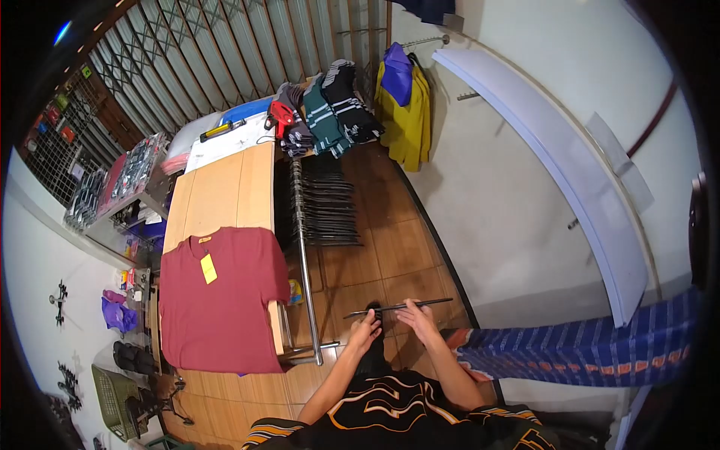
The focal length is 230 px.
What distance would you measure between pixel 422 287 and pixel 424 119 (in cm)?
103.9

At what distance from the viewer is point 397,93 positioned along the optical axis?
1.05 meters

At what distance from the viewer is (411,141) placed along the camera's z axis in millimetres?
1247

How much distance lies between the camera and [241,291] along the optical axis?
552 mm

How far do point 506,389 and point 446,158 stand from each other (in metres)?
1.58

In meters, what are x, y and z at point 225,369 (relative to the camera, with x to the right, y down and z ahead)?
(-0.362, 0.385, 0.478)

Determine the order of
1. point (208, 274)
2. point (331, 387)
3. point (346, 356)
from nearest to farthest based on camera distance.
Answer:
point (331, 387) < point (346, 356) < point (208, 274)

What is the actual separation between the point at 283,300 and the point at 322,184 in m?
0.56

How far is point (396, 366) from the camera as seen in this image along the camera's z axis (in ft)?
4.10

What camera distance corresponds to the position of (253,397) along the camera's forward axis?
120.2 centimetres

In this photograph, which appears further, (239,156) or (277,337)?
(239,156)

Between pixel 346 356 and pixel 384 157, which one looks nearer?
pixel 346 356

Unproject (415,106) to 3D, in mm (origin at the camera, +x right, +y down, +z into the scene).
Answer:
(314, -652, 1051)

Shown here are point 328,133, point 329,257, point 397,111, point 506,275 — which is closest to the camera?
point 328,133

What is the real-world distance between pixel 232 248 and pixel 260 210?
145 millimetres

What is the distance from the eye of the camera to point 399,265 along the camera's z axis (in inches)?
61.31

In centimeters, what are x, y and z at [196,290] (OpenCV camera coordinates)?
(-48.4, 18.4, 56.2)

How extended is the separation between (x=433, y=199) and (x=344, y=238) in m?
0.83

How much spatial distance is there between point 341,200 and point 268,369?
721 mm

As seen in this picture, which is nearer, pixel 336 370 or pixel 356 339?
pixel 336 370

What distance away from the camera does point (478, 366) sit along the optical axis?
100.9 cm

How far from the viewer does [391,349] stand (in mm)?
1311

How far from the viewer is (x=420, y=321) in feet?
1.85
